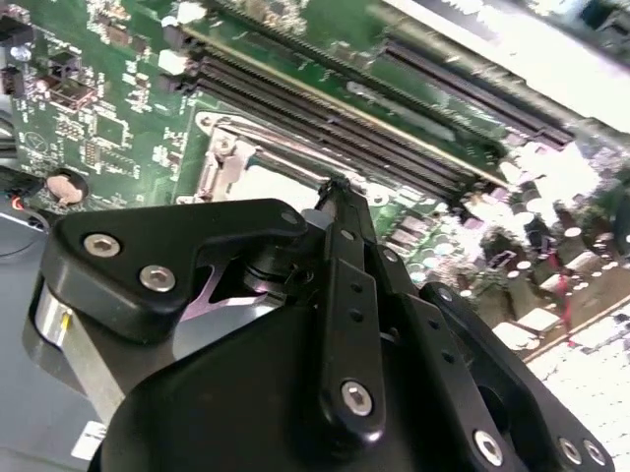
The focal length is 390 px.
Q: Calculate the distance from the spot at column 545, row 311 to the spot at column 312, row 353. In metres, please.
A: about 0.179 m
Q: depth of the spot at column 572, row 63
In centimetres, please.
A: about 9.0 cm
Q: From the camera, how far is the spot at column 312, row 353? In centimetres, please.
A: about 7.6 cm
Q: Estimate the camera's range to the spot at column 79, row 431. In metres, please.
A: about 0.188 m
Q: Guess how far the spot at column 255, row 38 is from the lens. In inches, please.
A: about 5.9 in
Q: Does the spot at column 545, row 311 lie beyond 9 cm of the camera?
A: yes
